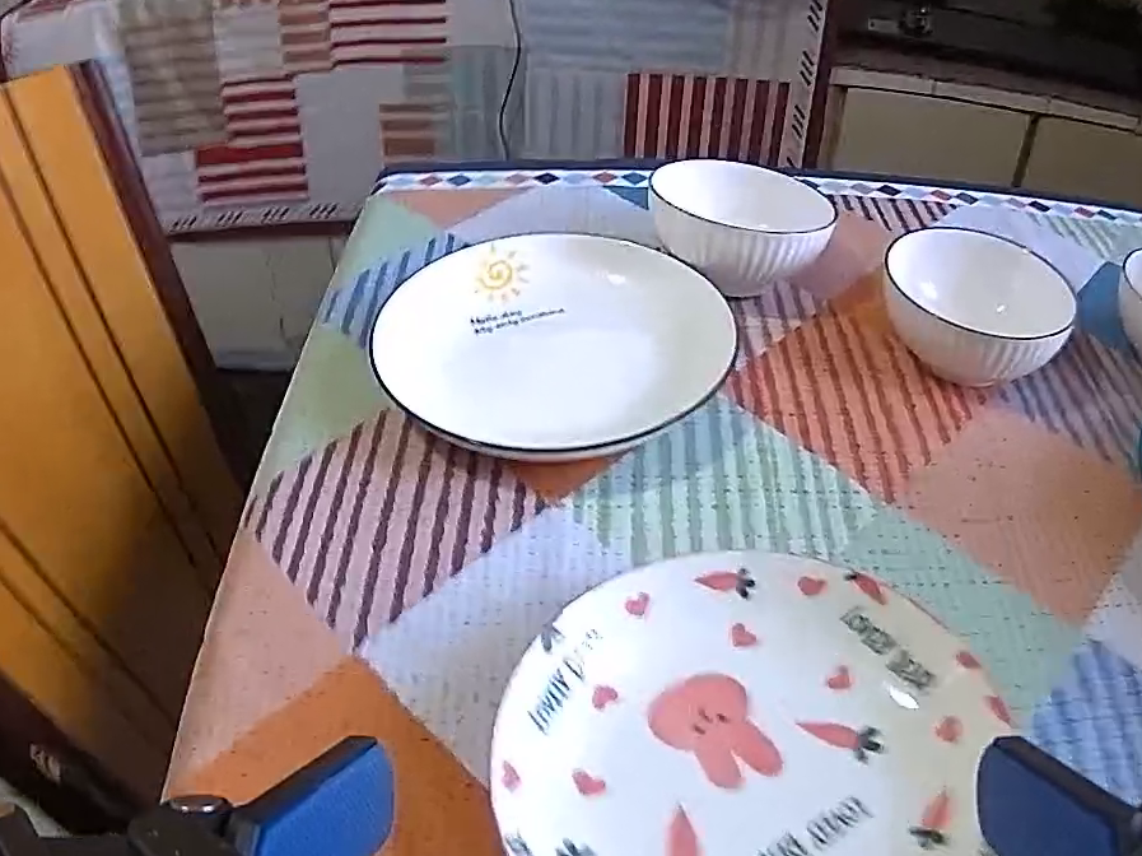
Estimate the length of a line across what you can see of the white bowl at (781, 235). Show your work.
Physical size ~ 10.5 cm
Edge pixels: (650, 209), (823, 249)
Size in the image = sqrt((823 - 650)**2 + (249 - 209)**2) = 178 px
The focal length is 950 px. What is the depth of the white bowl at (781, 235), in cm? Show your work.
Distance from the camera = focal length * physical size / size in the image = 950 * 10.5 / 178 = 56.0 cm
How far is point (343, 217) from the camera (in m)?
1.445
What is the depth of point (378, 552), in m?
0.434
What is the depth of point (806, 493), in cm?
47.9
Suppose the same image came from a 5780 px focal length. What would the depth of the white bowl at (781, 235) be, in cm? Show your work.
Distance from the camera = focal length * physical size / size in the image = 5780 * 10.5 / 178 = 341.0 cm
